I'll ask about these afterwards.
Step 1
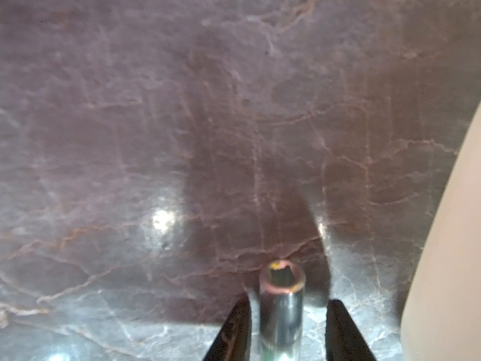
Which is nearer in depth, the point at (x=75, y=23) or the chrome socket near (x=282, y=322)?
the point at (x=75, y=23)

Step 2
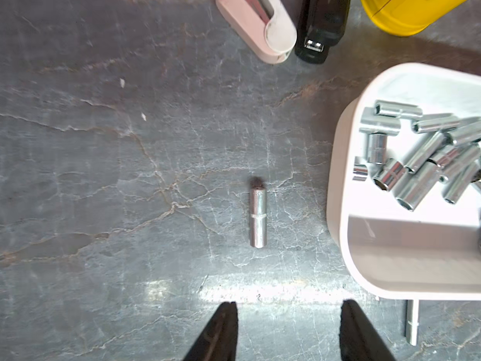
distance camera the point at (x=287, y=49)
approximately 201 millimeters

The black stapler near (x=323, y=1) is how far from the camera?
approximately 181 millimeters

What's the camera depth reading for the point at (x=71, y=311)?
approximately 245 millimeters

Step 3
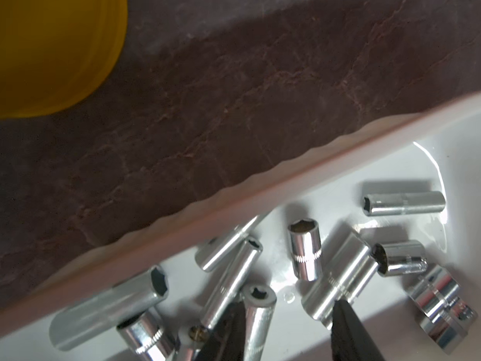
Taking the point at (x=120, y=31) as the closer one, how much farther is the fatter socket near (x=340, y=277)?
approximately 26 millimeters

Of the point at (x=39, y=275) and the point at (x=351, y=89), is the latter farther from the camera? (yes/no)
no

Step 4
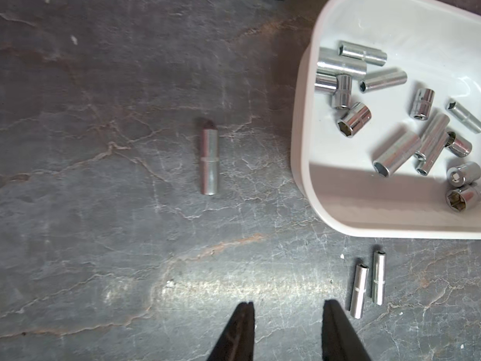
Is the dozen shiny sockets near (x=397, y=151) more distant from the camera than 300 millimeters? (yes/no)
no

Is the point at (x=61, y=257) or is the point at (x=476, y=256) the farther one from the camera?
the point at (x=476, y=256)

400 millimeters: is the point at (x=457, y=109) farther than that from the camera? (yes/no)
no

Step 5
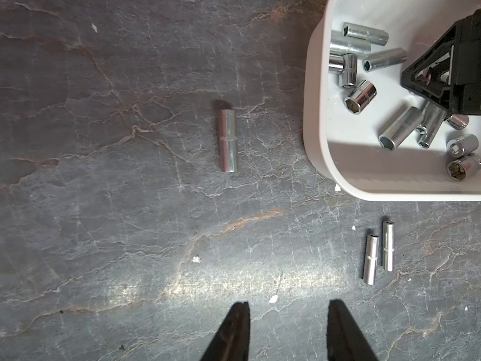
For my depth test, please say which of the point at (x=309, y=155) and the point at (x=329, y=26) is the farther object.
the point at (x=309, y=155)

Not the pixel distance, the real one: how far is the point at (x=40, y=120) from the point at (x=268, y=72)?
approximately 172 millimeters

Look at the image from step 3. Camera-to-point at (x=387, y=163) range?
approximately 133 millimeters

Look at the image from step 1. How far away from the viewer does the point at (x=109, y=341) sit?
approximately 106 millimeters

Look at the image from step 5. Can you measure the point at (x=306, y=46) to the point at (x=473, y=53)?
approximately 133 millimeters

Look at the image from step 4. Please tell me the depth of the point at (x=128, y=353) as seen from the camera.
approximately 228 millimeters

